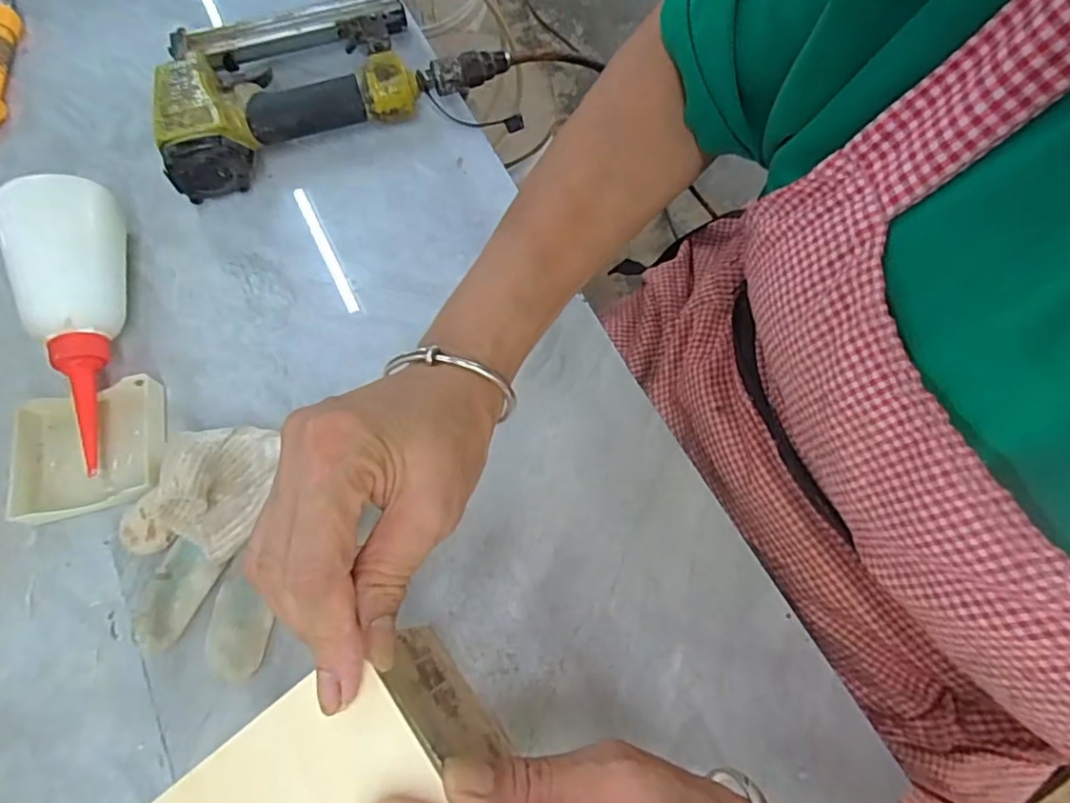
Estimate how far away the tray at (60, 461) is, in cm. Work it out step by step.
Edge pixels: (11, 449), (165, 449)
Actual size ~ 8.9 cm
Size in the image = 165 - 11 = 154 px
Focal length ~ 600 px
Depth = focal length * actual size / size in the image = 600 * 8.9 / 154 = 34.7 cm
